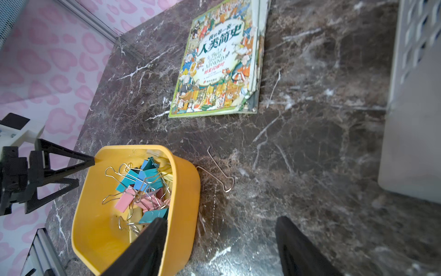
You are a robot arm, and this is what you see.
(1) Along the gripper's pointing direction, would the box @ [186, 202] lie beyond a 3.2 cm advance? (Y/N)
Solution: Y.
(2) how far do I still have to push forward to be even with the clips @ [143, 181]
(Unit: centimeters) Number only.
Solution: 14.5
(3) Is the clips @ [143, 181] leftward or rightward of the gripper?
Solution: left
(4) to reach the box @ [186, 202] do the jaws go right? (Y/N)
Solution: N.
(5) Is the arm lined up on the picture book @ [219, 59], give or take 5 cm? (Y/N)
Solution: N.
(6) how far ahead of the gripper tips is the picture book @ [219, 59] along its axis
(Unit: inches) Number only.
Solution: 9.6
